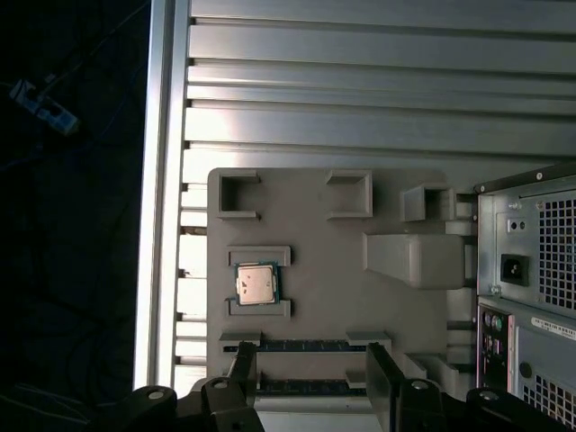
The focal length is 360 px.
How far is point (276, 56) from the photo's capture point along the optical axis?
336 millimetres

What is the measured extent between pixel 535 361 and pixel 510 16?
313 mm

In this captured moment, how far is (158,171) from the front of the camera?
0.330 meters

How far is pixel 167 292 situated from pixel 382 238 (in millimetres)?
198

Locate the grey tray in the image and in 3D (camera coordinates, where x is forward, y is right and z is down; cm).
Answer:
[310,234], at (32.3, 2.1, 1.2)

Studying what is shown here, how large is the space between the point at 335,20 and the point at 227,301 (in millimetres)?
281

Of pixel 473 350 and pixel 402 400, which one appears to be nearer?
pixel 402 400

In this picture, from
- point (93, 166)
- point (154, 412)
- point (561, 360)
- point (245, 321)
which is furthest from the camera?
point (93, 166)

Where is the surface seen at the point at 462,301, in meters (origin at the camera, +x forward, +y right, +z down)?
(0.329, 0.162, 0.075)

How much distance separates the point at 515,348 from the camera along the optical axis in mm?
266

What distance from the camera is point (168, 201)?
0.329m

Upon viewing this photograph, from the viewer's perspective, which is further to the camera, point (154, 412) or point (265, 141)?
point (265, 141)

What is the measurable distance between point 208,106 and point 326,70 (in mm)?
117

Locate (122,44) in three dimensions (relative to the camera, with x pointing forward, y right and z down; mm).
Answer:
(1155, -542, -578)

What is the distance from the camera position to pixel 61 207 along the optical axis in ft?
3.672

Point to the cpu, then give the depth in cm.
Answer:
(256, 283), 30.8 cm

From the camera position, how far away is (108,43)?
1153mm

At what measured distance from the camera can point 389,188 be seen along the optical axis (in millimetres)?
326

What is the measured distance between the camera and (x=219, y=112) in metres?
0.333
